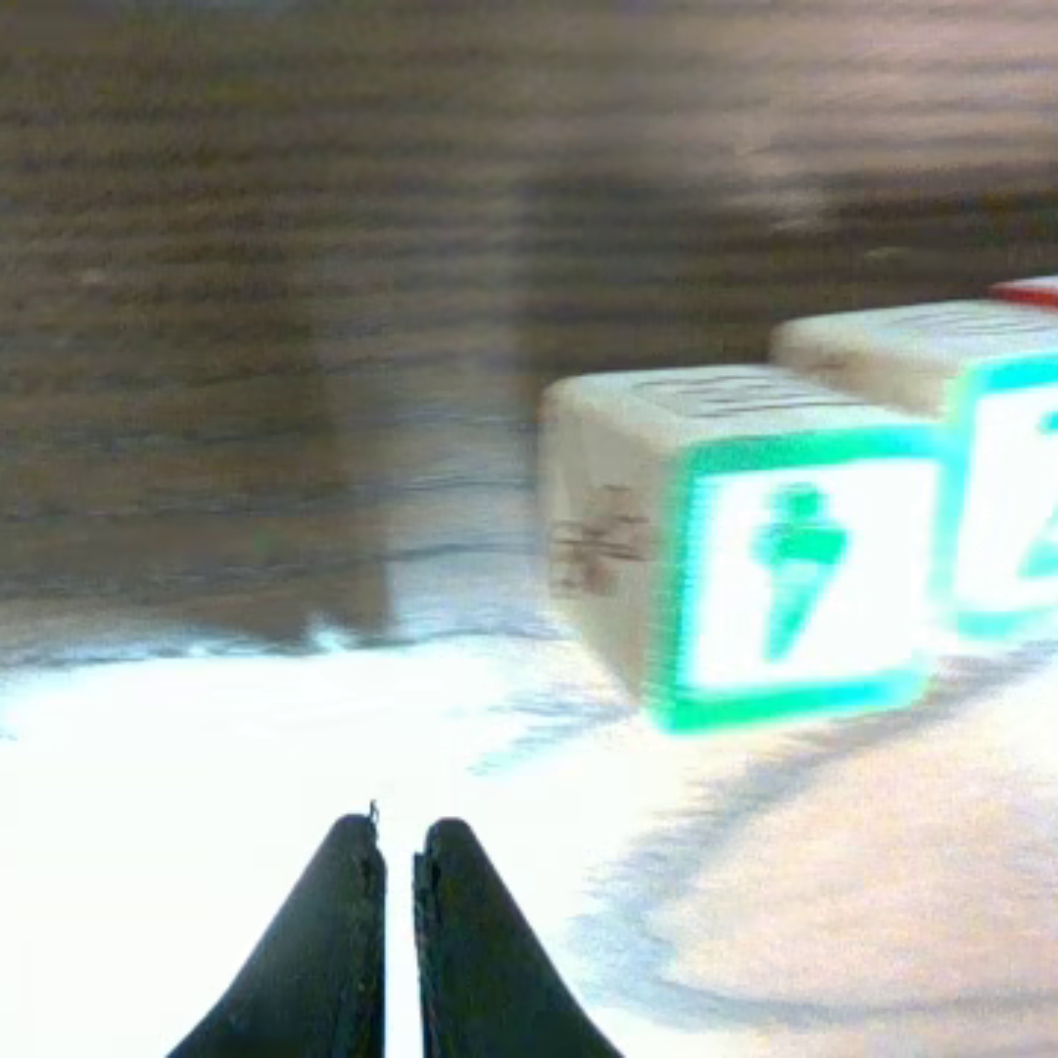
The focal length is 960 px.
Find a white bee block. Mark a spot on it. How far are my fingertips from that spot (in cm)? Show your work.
Where the fingertips would meet: at (391, 868), depth ≈ 9.5 cm
White bee block: at (736, 486), depth ≈ 8.5 cm
Ahead = object depth − fingertip depth = 8.5 − 9.5 = -1.0 cm
Right of the fingertips ≈ 3.1 cm
Down from the fingertips ≈ -3.8 cm
Total distance = √(ahead² + right² + down²) = √((-1.0)² + 3.1² + (-3.8)²) = 5.0 cm
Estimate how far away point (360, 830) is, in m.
0.089
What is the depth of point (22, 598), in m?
0.106
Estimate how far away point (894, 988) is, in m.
0.161
